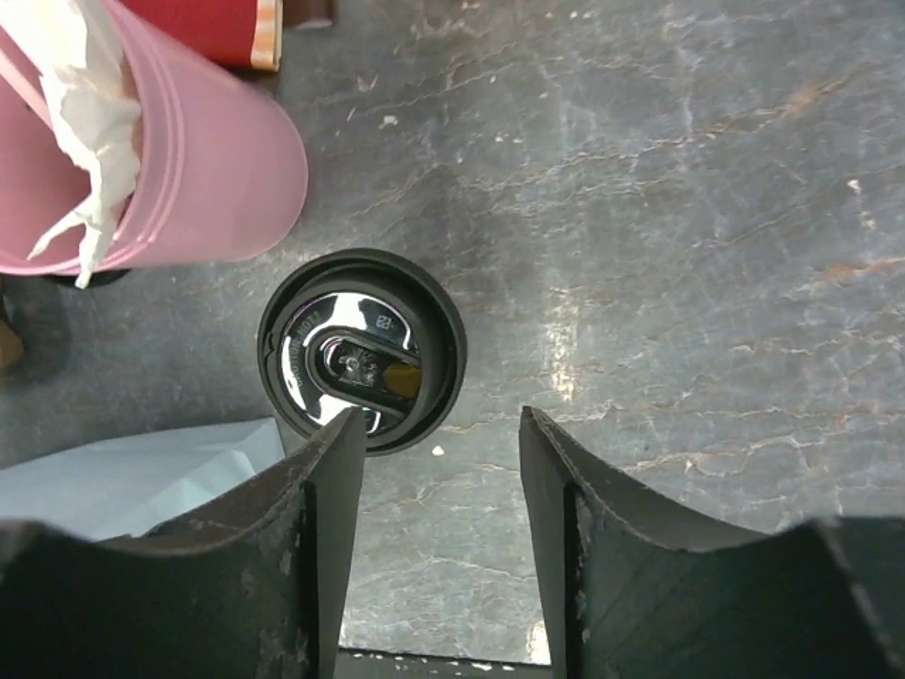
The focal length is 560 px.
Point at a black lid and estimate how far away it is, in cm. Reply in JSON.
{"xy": [362, 331], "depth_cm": 21.8}
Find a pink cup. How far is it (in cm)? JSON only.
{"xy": [218, 197], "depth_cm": 23.2}
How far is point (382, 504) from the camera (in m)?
0.36
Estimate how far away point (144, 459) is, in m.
0.30
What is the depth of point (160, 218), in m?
0.20
